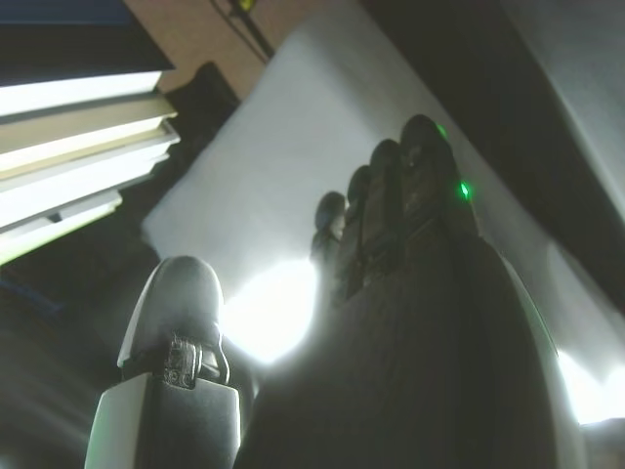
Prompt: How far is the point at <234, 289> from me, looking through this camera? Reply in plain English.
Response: Around 570 mm.

